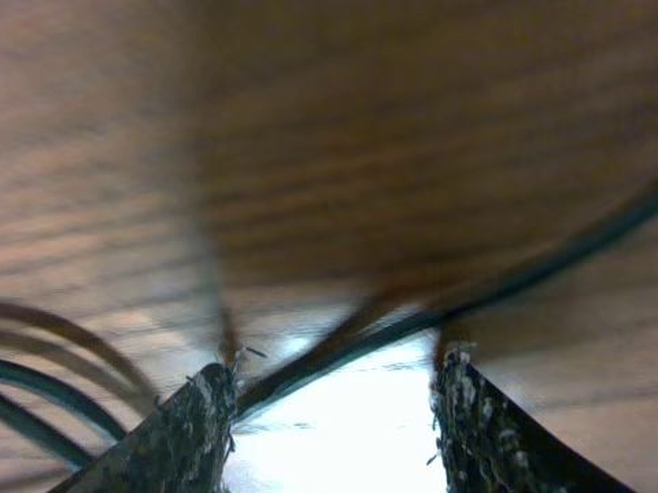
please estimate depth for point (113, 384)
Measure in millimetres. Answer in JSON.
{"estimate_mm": 108}
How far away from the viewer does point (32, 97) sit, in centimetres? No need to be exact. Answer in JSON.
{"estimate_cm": 9}
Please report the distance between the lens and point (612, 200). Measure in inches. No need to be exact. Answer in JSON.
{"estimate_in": 3}
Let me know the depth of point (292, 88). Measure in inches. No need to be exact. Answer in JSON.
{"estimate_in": 3}
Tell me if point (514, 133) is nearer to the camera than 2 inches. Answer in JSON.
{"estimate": false}
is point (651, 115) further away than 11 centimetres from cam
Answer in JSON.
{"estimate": false}
